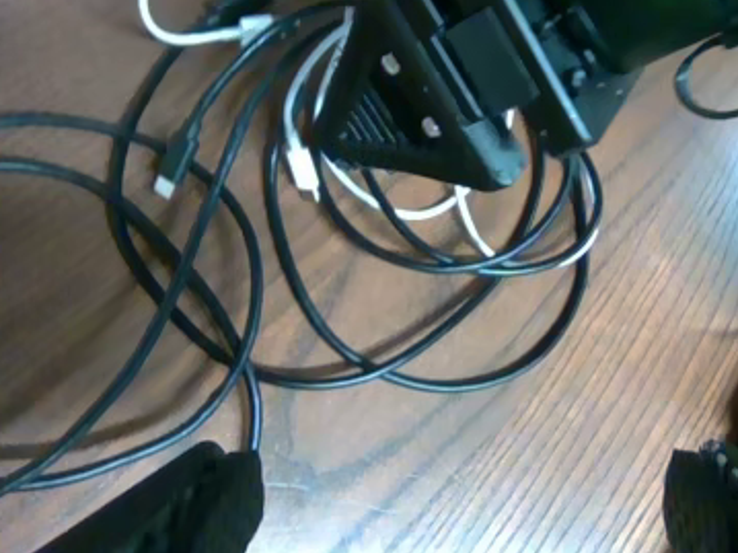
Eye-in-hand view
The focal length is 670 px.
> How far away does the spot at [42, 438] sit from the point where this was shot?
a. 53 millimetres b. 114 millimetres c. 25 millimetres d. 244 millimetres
d
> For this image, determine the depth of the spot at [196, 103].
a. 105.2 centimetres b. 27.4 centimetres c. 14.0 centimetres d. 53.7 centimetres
b
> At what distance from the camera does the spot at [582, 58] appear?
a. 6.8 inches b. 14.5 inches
a
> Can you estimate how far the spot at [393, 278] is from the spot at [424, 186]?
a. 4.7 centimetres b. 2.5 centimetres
a
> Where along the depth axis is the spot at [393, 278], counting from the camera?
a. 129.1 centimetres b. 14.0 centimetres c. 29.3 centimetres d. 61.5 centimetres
c
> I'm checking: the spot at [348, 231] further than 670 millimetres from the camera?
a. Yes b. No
b
